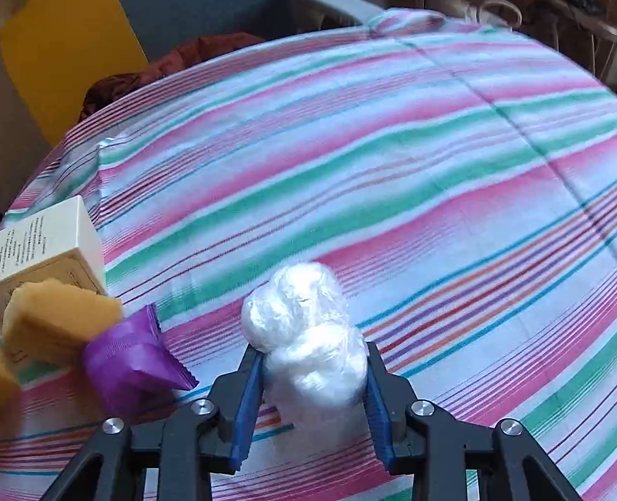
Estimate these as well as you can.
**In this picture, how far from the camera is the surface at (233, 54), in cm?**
29.3

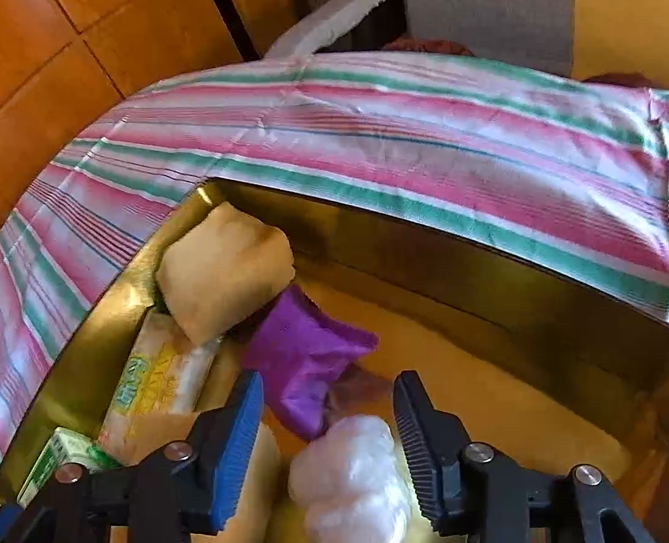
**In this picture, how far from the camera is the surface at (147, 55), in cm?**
72.2

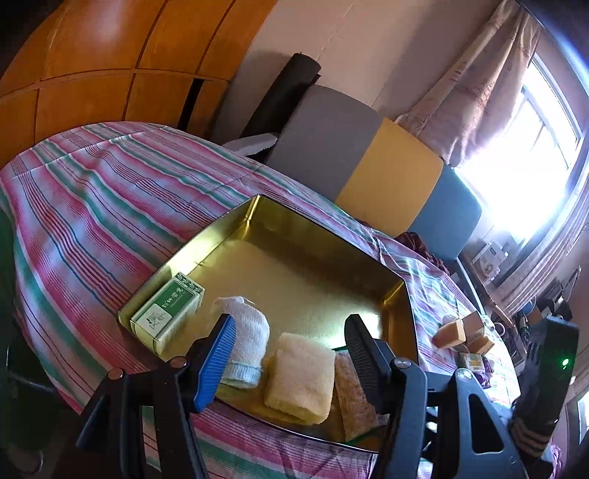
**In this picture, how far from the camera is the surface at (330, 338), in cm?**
26.0

